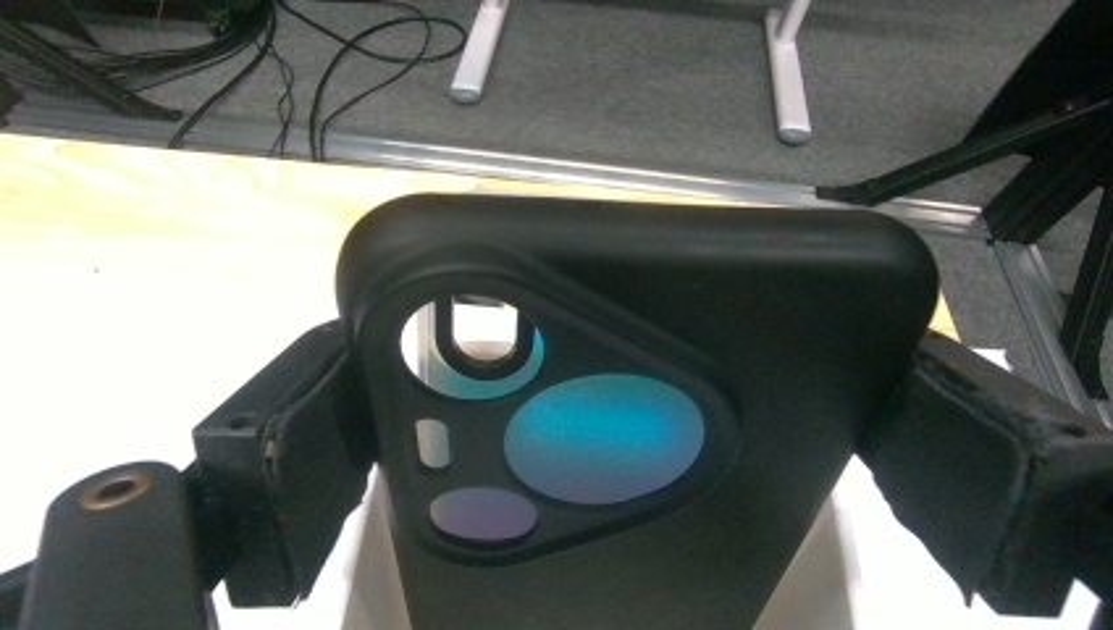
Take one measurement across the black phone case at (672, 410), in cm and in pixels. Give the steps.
True span ≈ 7.2 cm
Edges: (371, 410), (878, 410)
Span in pixels = 878 - 371 = 507 px
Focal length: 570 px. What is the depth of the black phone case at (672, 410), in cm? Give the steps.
Depth = focal length · true span / span in pixels = 570 · 7.2 / 507 = 8.1 cm
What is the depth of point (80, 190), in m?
0.298
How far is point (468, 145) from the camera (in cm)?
122.3
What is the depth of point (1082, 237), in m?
1.203
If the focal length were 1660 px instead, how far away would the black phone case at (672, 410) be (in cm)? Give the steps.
Depth = focal length · true span / span in pixels = 1660 · 7.2 / 507 = 23.6 cm
